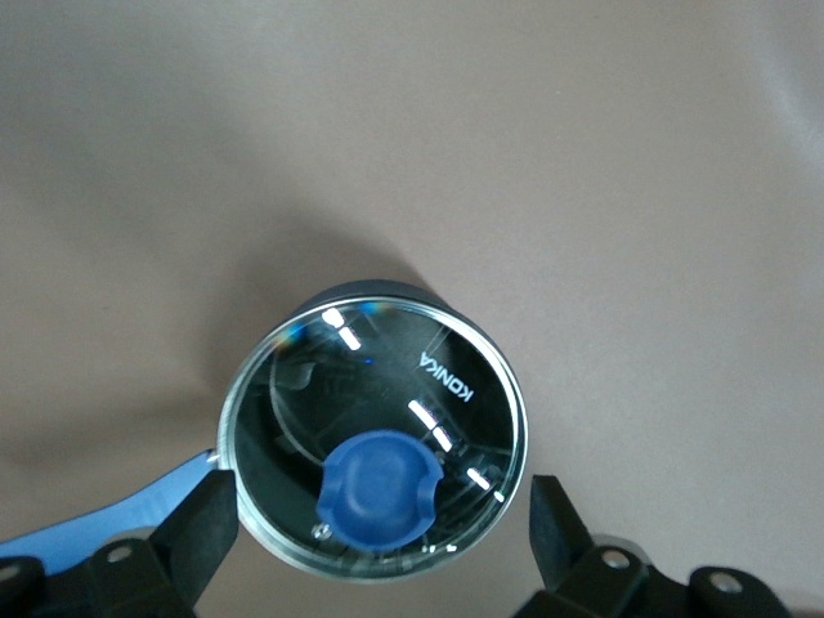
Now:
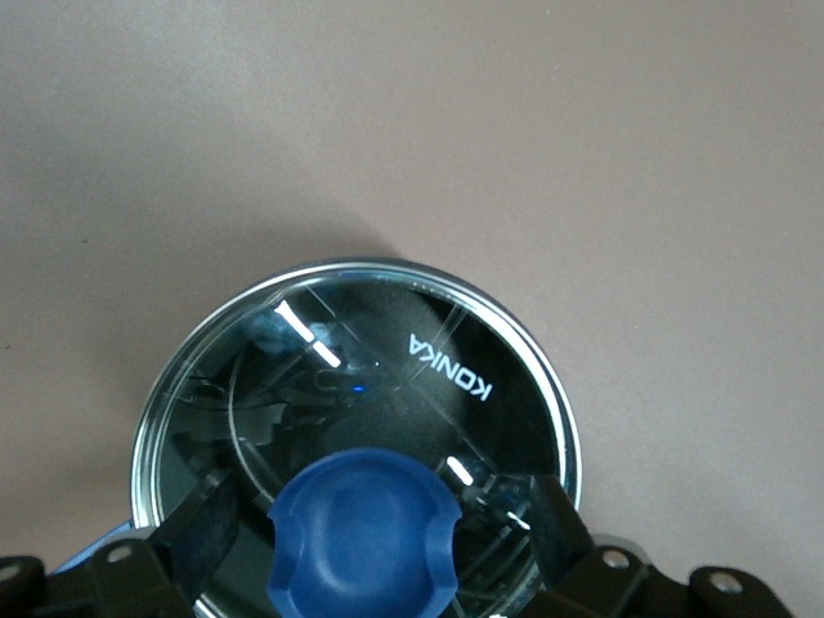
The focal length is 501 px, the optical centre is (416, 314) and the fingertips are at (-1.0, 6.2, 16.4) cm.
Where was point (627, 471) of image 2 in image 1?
[567, 452]
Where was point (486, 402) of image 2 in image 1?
[467, 402]
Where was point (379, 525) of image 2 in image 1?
[389, 477]
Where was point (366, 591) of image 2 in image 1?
[376, 515]
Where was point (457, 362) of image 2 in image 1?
[452, 373]
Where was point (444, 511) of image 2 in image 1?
[432, 473]
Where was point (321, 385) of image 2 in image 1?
[347, 364]
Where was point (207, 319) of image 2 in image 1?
[281, 329]
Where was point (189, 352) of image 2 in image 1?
[266, 348]
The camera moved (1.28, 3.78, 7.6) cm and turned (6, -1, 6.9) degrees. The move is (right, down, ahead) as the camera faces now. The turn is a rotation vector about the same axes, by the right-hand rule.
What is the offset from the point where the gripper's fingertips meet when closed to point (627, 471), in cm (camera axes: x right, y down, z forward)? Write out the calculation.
Same point in image 1: (567, 452)
Lens distortion: small
With the camera's turn undone = (567, 452) rotated by (-6, 1, -6.9) degrees = (601, 490)
Shift in x = 601 - 627 = -26 px
Pixels from centre = 601 - 416 = 185 px
Depth = (focal length * move right - pixels from centre * move ahead) / shift = (501 * 1.28 - 185 * 7.6) / (-26) = (641.28 - 1406) / (-26) = -764.72 / (-26) = 29.4 cm
Right of the camera ~ 12.5 cm
Down from the camera ~ 9.3 cm
From the fingertips = (right, down, depth) - fingertips = (12.5, 9.3, 29.4) - (-1.0, 6.2, 16.4) = (13.5, 3.1, 13.0) cm
Between the fingers? no
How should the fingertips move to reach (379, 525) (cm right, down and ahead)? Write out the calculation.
Same point in image 1: (389, 477)
Lens distortion: small
With the camera's turn undone = (389, 477) rotated by (-6, 1, -6.9) degrees = (421, 539)
Shift in x = 421 - 379 = 42 px
Pixels from centre = 421 - 416 = 5 px
Depth = (focal length * move right - pixels from centre * move ahead) / shift = (501 * 1.28 - 5 * 7.6) / 42 = (641.28 - 38) / 42 = 603.28 / 42 = 14.4 cm
Right of the camera = (x - centre x) * depth / focal length = (379 - 416) * 14.4 / 501 = -1.1 cm
Down from the camera = (y - centre y) * depth / focal length = (525 - 314) * 14.4 / 501 = 6.1 cm
From the fingertips = (right, down, depth) - fingertips = (-1.1, 6.1, 14.4) - (-1.0, 6.2, 16.4) = (-0.1, -0.1, -2.0) cm
Between the fingers? yes
